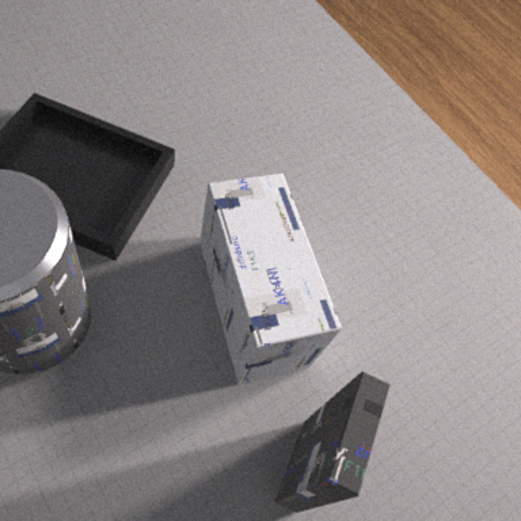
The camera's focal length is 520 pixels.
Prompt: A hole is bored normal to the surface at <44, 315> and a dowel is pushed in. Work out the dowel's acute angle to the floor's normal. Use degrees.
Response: 90

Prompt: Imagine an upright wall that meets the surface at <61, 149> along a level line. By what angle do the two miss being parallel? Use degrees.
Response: 90

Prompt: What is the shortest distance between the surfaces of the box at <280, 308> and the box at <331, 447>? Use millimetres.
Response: 32

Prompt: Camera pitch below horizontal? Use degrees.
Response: 59

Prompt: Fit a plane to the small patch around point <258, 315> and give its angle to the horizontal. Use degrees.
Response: 0

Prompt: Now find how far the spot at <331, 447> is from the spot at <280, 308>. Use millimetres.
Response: 81

